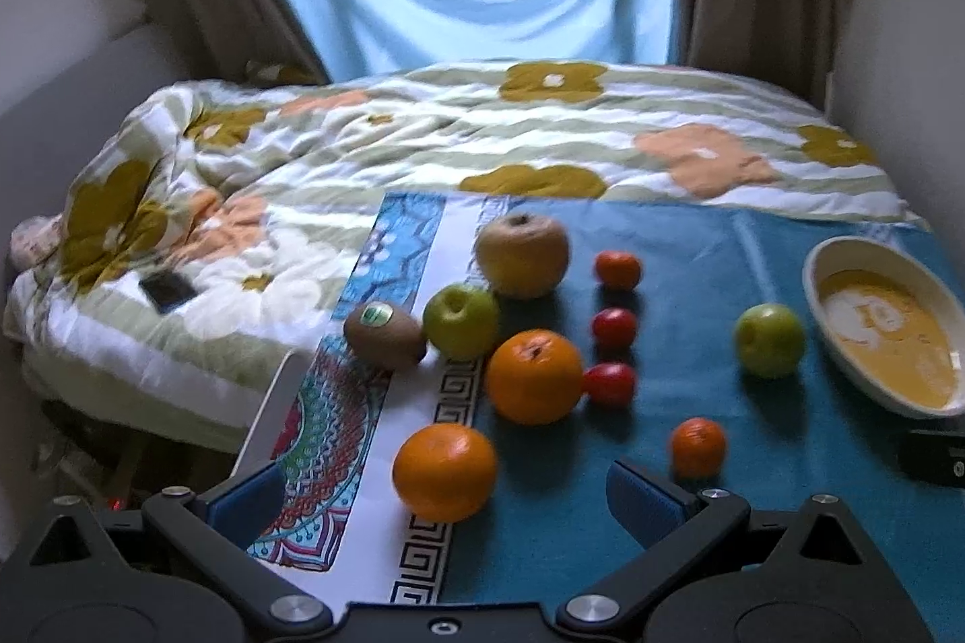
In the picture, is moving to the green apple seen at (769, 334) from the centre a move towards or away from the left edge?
Away from
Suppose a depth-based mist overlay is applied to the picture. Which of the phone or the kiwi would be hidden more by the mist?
The phone
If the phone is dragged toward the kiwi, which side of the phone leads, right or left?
Right
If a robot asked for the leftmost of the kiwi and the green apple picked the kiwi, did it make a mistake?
No
